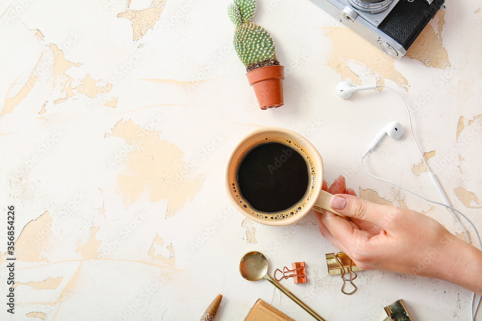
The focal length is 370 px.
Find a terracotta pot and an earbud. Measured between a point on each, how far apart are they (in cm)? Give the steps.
Terracotta pot: at (268, 85), depth ~ 34.9 cm
Earbud: at (350, 89), depth ~ 37.1 cm
Gap across the image ~ 8.3 cm
Depth gap = 37.1 - 34.9 = 2.2 cm
Straight-line distance = sqrt(gap across the image**2 + depth gap**2) = sqrt(8.3**2 + 2.2**2) = 8.6 cm
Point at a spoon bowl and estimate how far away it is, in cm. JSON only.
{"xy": [253, 266], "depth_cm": 37.6}
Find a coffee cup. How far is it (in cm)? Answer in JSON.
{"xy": [276, 177], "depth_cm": 34.1}
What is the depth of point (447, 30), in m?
0.380
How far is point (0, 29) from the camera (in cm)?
39.4
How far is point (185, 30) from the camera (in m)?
0.387
